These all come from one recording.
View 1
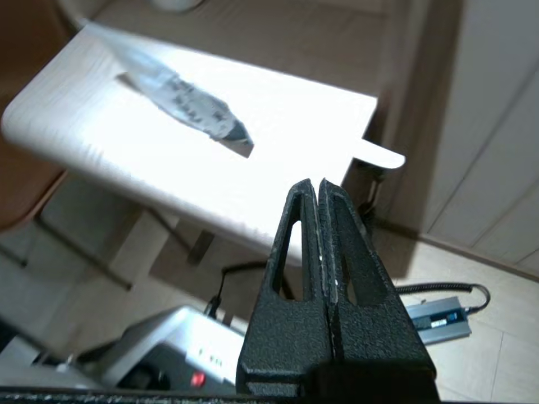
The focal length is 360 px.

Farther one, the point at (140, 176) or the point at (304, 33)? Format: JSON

{"estimate": "point at (304, 33)"}

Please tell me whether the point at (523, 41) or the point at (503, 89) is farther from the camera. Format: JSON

{"estimate": "point at (503, 89)"}

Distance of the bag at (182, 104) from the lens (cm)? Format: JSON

{"estimate_cm": 45.6}

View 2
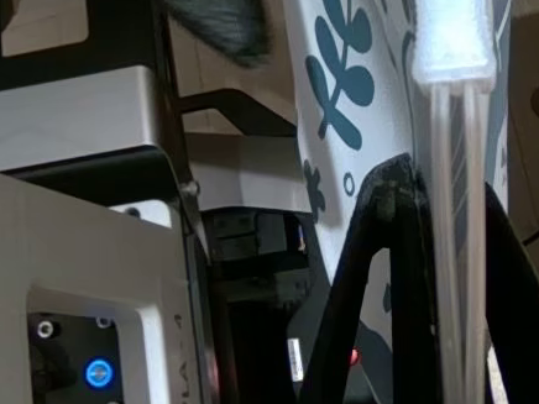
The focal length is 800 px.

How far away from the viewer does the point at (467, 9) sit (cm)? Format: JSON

{"estimate_cm": 6.5}

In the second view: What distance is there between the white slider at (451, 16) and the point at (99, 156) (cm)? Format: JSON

{"estimate_cm": 45.9}

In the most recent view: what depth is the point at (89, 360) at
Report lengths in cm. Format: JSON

{"estimate_cm": 51.0}

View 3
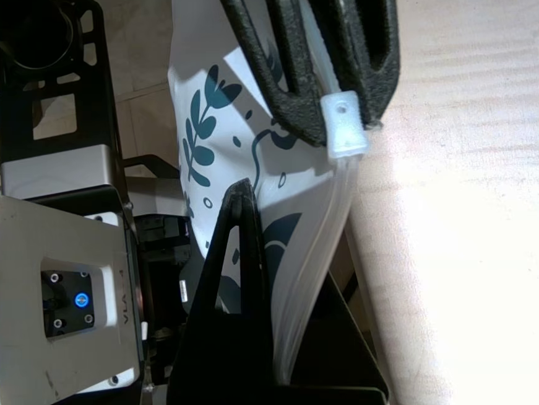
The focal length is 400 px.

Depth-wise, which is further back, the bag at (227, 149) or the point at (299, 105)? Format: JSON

{"estimate": "bag at (227, 149)"}

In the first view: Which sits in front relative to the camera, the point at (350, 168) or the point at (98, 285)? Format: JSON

{"estimate": "point at (350, 168)"}

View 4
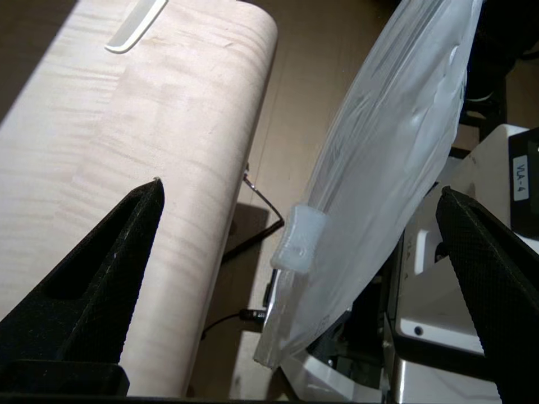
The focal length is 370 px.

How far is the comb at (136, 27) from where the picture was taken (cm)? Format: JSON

{"estimate_cm": 38.8}

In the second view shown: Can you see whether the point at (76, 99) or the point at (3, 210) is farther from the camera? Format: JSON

{"estimate": "point at (76, 99)"}

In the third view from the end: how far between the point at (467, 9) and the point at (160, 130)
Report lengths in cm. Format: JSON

{"estimate_cm": 45.4}

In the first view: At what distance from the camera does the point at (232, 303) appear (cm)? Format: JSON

{"estimate_cm": 115.0}

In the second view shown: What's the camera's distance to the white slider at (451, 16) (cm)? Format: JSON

{"estimate_cm": 6.5}

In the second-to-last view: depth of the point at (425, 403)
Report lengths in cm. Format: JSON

{"estimate_cm": 25.0}

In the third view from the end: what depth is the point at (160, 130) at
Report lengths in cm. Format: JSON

{"estimate_cm": 51.0}

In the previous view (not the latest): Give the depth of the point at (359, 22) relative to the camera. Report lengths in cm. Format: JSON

{"estimate_cm": 7.3}

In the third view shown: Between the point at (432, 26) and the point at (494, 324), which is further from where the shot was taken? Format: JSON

{"estimate": "point at (432, 26)"}

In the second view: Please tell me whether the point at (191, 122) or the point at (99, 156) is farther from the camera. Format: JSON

{"estimate": "point at (191, 122)"}

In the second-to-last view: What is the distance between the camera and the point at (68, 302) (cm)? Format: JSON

{"estimate_cm": 46.1}

